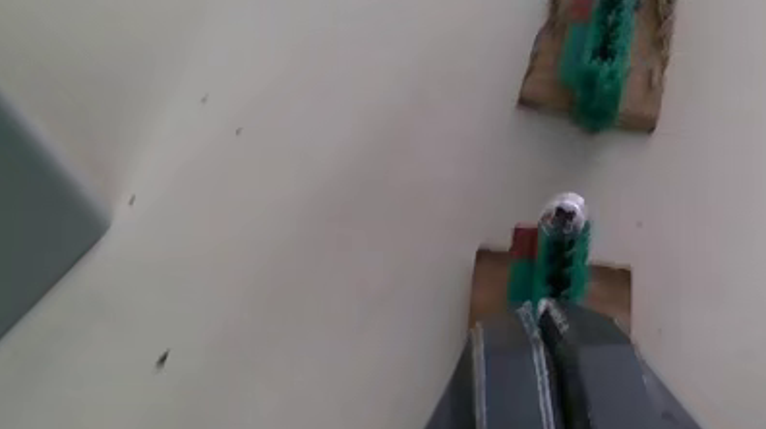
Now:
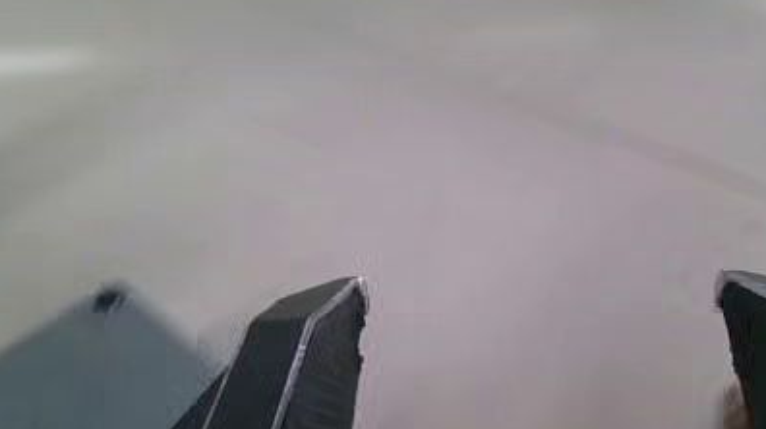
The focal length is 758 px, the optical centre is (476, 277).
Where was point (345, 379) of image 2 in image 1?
on the gripper
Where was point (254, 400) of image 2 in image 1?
on the gripper
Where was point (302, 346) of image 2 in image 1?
on the gripper
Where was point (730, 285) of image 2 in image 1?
on the gripper
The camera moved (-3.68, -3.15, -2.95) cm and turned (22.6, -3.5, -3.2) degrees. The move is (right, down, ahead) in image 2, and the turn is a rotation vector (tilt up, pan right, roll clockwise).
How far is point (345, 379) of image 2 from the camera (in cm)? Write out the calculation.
Same point in image 1: it moves with the camera, so can't triangulate
Depth by eye ≈ 9.0 cm
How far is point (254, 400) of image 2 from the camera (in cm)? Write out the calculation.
Same point in image 1: it moves with the camera, so can't triangulate
Depth by eye ≈ 6.8 cm
